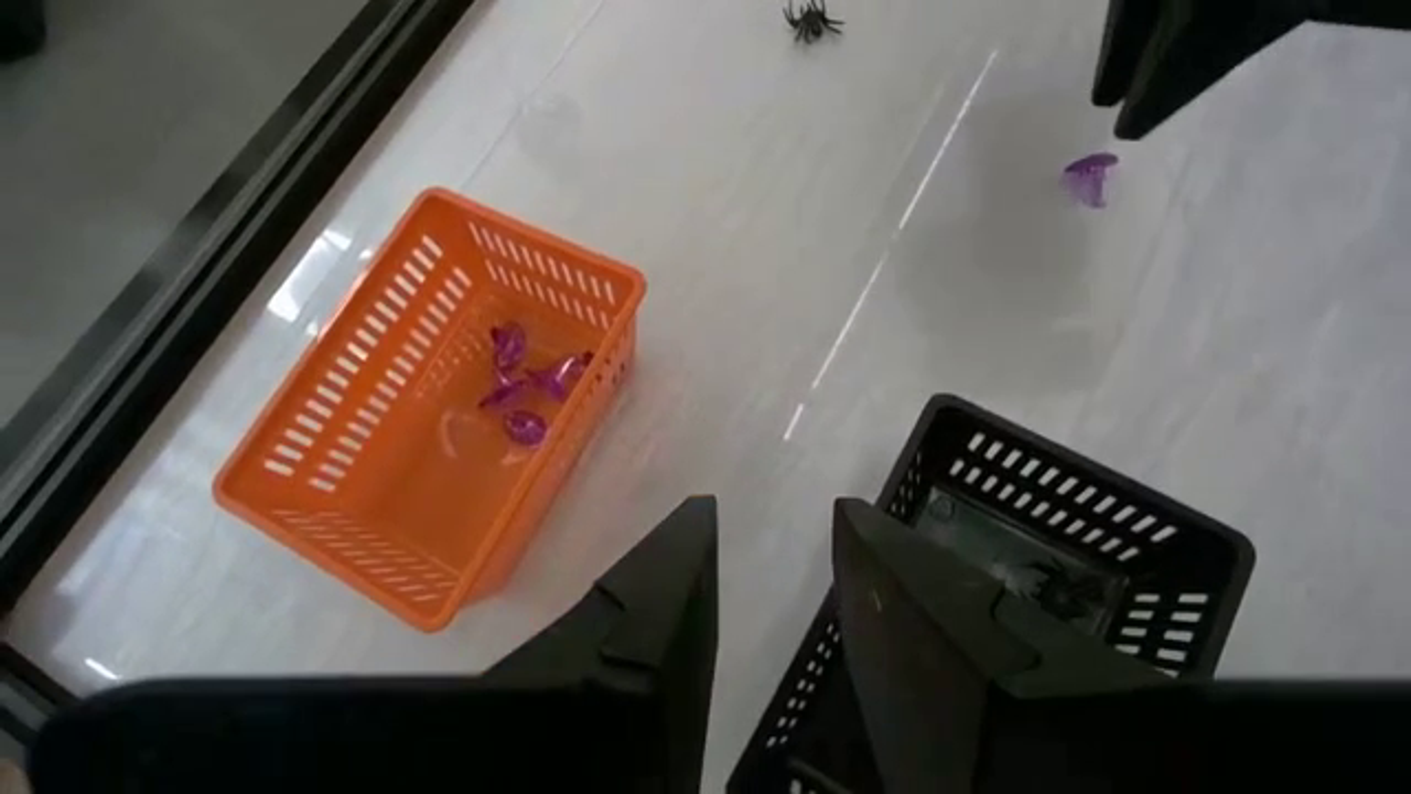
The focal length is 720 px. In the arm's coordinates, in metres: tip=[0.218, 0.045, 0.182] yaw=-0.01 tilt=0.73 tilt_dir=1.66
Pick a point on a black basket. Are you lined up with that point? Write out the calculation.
Black basket: at (1178, 561)
Spot straight below the gripper: (781, 624)
Error right in the image ≈ 0.138 m
Error up in the image ≈ 0.016 m
Image right, in the arm's axes = (cos(yaw), sin(yaw)) = (cos(-0.01), sin(-0.01)) = (1.000, -0.010)
Image up, in the arm's axes = (-sin(yaw), cos(yaw)) = (0.010, 1.000)
Move = error right · image right + error up · image up = 0.138 · (1.000, -0.010) + 0.016 · (0.010, 1.000) = (0.138, 0.015) m
Goal = tip + move = (0.218, 0.045) + (0.138, 0.015) = (0.356, 0.060) m
Distance to move = √(0.138² + 0.015²) = 0.139 m
Lined up (within 0.02 m)? 0.139 ≥ 0.02, so no
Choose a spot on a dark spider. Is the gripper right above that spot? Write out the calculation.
Dark spider: at (1070, 594)
Spot straight below the gripper: (781, 624)
Error right in the image ≈ 0.111 m
Error up in the image ≈ 0.009 m
Image right, in the arm's axes = (cos(yaw), sin(yaw)) = (cos(-0.01), sin(-0.01)) = (1.000, -0.010)
Image up, in the arm's axes = (-sin(yaw), cos(yaw)) = (0.010, 1.000)
Move = error right · image right + error up · image up = 0.111 · (1.000, -0.010) + 0.009 · (0.010, 1.000) = (0.111, 0.008) m
Goal = tip + move = (0.218, 0.045) + (0.111, 0.008) = (0.329, 0.053) m
Distance to move = √(0.111² + 0.008²) = 0.111 m
Lined up (within 0.02 m)? 0.111 ≥ 0.02, so no
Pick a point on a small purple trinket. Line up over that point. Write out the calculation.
Small purple trinket: at (1085, 175)
Spot straight below the gripper: (781, 624)
Error right in the image ≈ 0.150 m
Error up in the image ≈ 0.201 m
Image right, in the arm's axes = (cos(yaw), sin(yaw)) = (cos(-0.01), sin(-0.01)) = (1.000, -0.010)
Image up, in the arm's axes = (-sin(yaw), cos(yaw)) = (0.010, 1.000)
Move = error right · image right + error up · image up = 0.150 · (1.000, -0.010) + 0.201 · (0.010, 1.000) = (0.152, 0.200) m
Goal = tip + move = (0.218, 0.045) + (0.152, 0.200) = (0.370, 0.245) m
Distance to move = √(0.152² + 0.200²) = 0.251 m
Already lined up (within 0.02 m)? 0.251 ≥ 0.02, so no
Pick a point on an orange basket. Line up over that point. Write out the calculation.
Orange basket: at (380, 475)
Spot straight below the gripper: (781, 624)
Error right in the image ≈ -0.179 m
Error up in the image ≈ 0.064 m
Image right, in the arm's axes = (cos(yaw), sin(yaw)) = (cos(-0.01), sin(-0.01)) = (1.000, -0.010)
Image up, in the arm's axes = (-sin(yaw), cos(yaw)) = (0.010, 1.000)
Move = error right · image right + error up · image up = -0.179 · (1.000, -0.010) + 0.064 · (0.010, 1.000) = (-0.178, 0.066) m
Goal = tip + move = (0.218, 0.045) + (-0.178, 0.066) = (0.040, 0.111) m
Distance to move = √((-0.178)² + 0.066²) = 0.190 m
Already lined up (within 0.02 m)? 0.190 ≥ 0.02, so no
